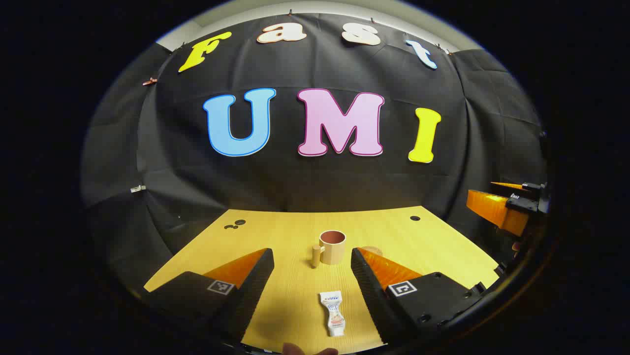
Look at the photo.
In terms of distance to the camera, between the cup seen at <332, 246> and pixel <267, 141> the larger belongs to pixel <267, 141>.
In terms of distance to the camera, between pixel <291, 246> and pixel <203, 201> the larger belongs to pixel <203, 201>.
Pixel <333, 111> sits 56.2 cm from the camera.
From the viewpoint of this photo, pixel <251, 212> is 76.8 cm away.
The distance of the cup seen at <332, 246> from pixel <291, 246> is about 18.7 cm.
